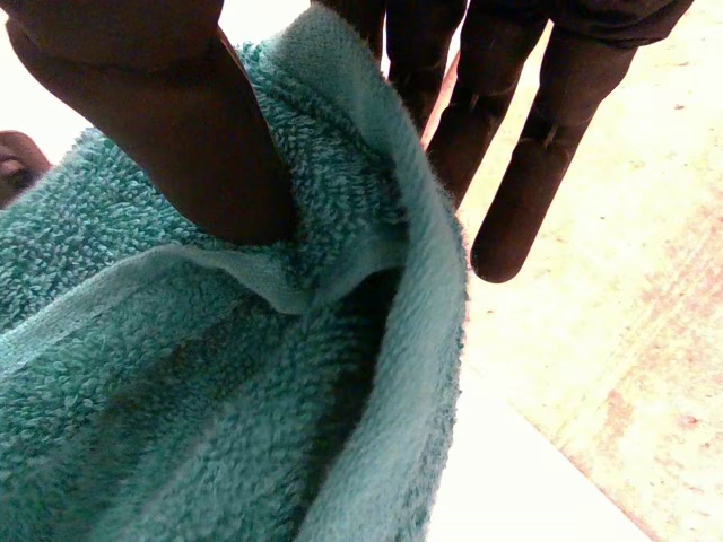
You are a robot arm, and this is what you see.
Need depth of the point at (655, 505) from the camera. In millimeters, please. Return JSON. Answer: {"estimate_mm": 555}
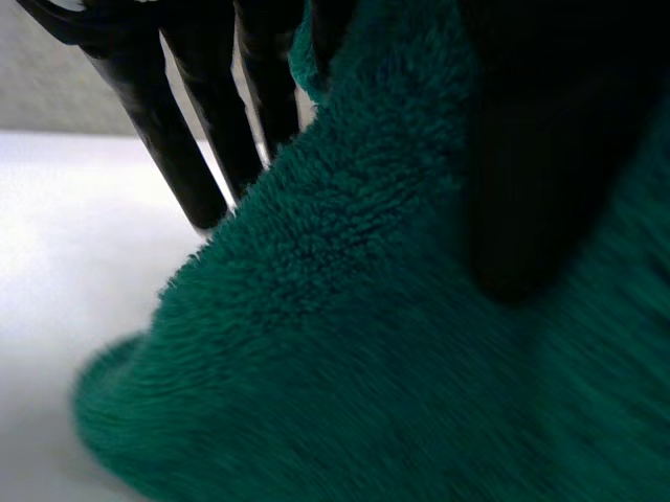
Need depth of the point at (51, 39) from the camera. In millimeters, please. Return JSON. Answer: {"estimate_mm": 528}
